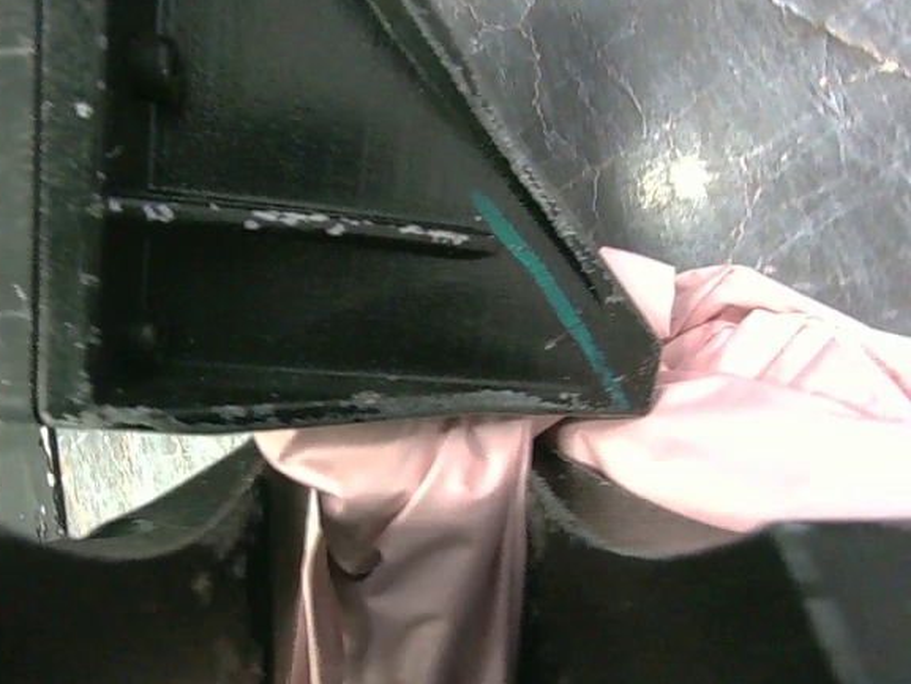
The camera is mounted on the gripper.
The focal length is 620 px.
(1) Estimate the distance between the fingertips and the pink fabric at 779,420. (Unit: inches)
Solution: About 3.2 in.
